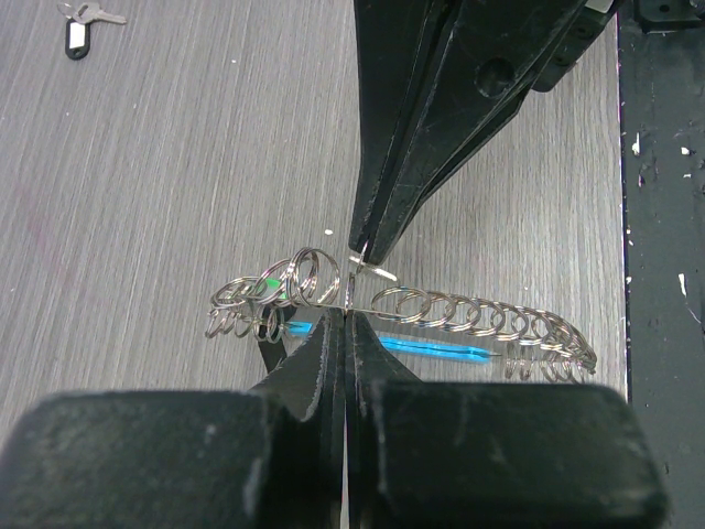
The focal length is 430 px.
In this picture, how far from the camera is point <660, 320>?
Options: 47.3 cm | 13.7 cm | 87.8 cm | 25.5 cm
25.5 cm
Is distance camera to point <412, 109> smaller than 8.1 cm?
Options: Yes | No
No
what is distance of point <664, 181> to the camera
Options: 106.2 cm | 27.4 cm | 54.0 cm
27.4 cm
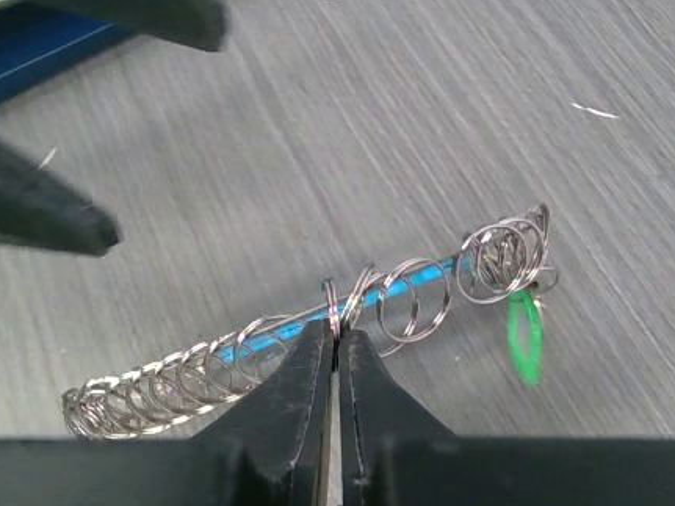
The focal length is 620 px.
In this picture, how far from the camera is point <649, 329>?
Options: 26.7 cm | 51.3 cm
26.7 cm
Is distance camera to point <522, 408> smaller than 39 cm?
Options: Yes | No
Yes
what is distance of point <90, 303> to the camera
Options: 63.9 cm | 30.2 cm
30.2 cm
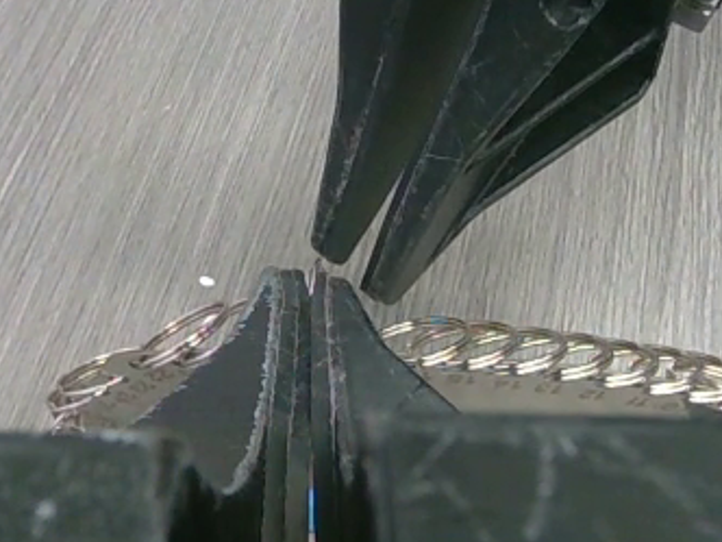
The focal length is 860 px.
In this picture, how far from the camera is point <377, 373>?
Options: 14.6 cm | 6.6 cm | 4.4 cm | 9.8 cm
9.8 cm
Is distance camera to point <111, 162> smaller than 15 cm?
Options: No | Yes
No
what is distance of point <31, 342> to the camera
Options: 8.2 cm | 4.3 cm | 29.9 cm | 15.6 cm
29.9 cm
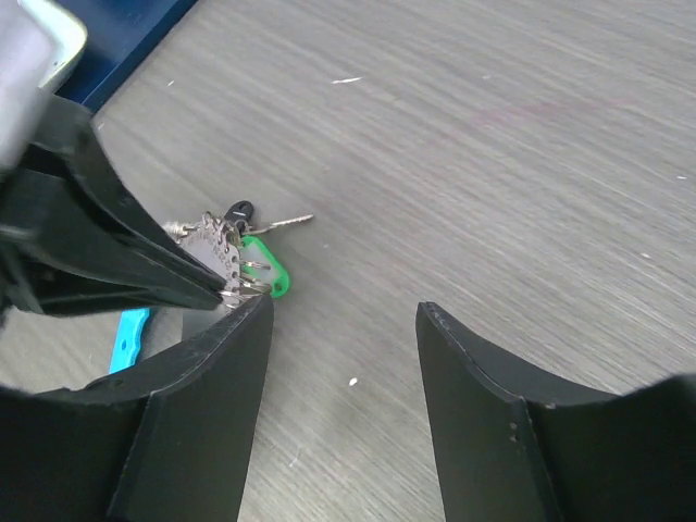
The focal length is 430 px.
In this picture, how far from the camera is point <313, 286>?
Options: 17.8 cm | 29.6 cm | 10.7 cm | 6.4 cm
29.6 cm
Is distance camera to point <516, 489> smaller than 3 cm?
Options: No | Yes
No
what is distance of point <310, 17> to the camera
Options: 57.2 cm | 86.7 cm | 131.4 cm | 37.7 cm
37.7 cm
